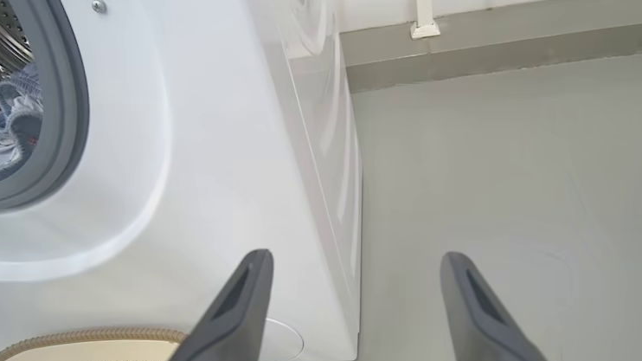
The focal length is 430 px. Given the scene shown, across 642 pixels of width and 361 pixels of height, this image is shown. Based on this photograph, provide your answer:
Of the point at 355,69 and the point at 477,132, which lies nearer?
the point at 477,132

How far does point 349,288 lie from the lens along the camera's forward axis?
1.490 feet

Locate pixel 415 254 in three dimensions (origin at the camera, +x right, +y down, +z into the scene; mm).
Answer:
(132, 103, 572)

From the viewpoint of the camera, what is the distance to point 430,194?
0.661 m

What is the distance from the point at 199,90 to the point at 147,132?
0.221 feet

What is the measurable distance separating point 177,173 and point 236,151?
0.051 meters

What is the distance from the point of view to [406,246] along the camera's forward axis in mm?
589

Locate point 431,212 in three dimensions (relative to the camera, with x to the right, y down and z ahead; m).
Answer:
(0.169, 0.049, 0.630)

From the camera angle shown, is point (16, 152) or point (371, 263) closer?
point (16, 152)

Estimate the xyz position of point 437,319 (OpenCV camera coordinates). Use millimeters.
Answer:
(139, 166, 489)

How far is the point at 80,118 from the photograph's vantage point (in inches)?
12.43

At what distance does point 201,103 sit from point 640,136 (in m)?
0.708

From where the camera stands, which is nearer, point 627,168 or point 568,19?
point 627,168

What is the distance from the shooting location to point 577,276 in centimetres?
48.8

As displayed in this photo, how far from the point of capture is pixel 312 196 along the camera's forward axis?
33.4 centimetres

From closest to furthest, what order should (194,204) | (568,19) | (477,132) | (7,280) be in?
(194,204), (7,280), (477,132), (568,19)

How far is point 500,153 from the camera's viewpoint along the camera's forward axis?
703mm

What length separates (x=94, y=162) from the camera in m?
0.339

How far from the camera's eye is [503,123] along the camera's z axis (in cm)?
76.9

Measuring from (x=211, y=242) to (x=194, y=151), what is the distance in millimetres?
91

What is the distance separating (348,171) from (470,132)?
13.53 inches

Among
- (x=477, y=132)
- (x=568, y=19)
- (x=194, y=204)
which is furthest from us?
(x=568, y=19)

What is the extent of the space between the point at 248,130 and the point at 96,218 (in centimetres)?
18.5
